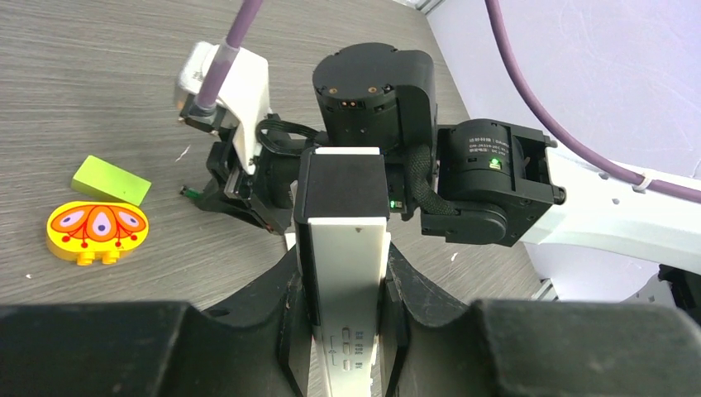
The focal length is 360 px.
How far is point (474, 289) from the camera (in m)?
0.613
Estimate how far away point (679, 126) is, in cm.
62.0
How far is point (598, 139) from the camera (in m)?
0.699
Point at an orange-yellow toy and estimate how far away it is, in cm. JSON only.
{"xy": [96, 231], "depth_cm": 26.4}
